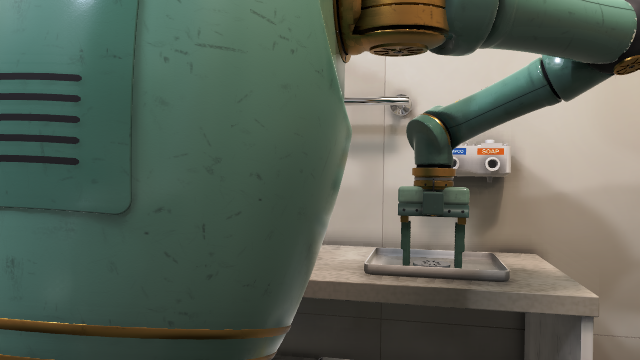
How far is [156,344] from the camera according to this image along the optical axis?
0.34 meters

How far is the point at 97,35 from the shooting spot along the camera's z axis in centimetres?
32.2

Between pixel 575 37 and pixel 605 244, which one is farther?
pixel 605 244

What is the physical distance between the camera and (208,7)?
13.44 inches

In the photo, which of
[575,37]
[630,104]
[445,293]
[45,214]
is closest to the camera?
[45,214]

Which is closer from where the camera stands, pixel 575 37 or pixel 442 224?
pixel 575 37

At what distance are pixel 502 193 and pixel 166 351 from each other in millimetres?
870

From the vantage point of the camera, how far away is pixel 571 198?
1.03 meters

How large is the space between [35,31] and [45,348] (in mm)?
208

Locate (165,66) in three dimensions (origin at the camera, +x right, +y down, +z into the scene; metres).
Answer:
(-0.102, -0.075, 0.329)

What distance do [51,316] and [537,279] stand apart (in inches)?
26.90

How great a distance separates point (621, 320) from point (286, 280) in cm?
90.0

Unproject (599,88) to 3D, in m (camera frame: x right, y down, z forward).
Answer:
(0.570, -0.186, 1.018)

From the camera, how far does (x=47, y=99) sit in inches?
12.55

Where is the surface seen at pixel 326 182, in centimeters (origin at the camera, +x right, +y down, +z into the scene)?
(0.6, 0.2, 43.4)

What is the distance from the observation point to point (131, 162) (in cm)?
32.4

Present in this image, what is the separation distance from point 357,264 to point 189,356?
55.2 cm

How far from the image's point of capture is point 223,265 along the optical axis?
354 mm

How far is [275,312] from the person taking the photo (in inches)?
16.04

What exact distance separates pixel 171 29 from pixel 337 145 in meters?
0.17

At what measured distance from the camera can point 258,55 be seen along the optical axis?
0.36 m

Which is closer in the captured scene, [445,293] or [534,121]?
[445,293]

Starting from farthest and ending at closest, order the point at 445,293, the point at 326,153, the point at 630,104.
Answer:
the point at 630,104
the point at 445,293
the point at 326,153
